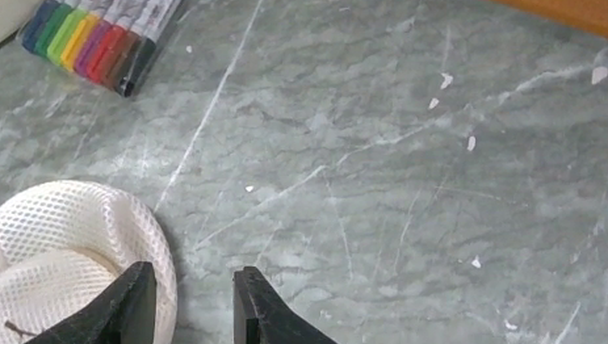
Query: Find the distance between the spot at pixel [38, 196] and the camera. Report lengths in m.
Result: I'd estimate 0.346 m.
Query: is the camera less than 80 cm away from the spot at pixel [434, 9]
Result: yes
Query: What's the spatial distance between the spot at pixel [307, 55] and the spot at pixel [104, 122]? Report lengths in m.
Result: roughly 0.143 m
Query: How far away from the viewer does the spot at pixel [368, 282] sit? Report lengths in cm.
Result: It's about 32.6 cm away.
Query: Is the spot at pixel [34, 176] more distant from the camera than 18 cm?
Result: yes
